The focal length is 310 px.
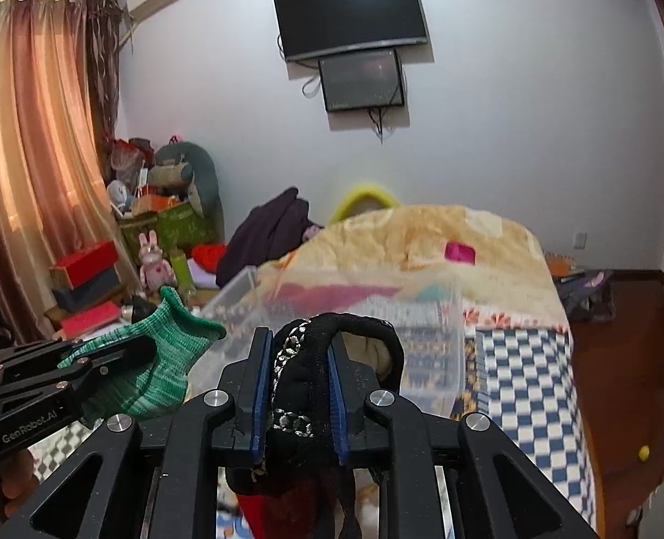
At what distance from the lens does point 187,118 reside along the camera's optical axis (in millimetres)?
1689

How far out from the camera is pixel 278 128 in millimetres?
1607

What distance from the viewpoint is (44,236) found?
118.0 centimetres

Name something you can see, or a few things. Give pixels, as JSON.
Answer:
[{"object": "black chain-trimmed cap", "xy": [303, 383]}]

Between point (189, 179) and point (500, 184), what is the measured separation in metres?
1.744

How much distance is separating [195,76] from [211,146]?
492 mm

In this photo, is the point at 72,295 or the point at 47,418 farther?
the point at 72,295

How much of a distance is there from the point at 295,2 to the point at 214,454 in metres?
1.811

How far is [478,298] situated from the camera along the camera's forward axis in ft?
1.979

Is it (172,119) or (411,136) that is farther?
(172,119)

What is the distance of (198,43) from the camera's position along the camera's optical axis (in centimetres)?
144.3

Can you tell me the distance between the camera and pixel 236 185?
182.0cm

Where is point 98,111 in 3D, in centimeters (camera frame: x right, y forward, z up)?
(-154.3, 149.5, 108.3)

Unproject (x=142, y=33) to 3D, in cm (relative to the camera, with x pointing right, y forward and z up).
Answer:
(-127.4, 144.2, 168.2)

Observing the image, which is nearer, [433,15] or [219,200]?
[433,15]

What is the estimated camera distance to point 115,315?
2.732 ft

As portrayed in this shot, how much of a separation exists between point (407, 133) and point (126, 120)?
1954mm

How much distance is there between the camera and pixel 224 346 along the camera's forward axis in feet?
1.082
